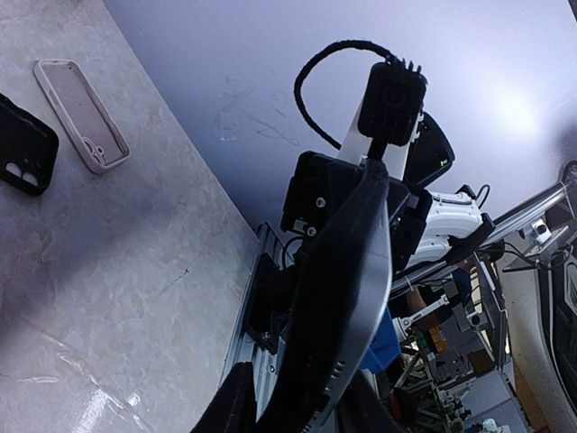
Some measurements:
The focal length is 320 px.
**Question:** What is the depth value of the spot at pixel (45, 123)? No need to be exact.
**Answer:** Roughly 24 cm

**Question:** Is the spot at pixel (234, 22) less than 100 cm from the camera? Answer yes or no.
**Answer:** Yes

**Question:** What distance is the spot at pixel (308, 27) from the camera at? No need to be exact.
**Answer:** Roughly 52 cm

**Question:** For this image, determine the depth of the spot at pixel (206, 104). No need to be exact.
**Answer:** Roughly 58 cm

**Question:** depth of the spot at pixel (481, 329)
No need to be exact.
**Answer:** Roughly 72 cm

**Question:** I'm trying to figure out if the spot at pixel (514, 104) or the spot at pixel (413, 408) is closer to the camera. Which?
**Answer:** The spot at pixel (514, 104)

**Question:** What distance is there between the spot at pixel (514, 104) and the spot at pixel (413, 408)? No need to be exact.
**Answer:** Roughly 311 cm

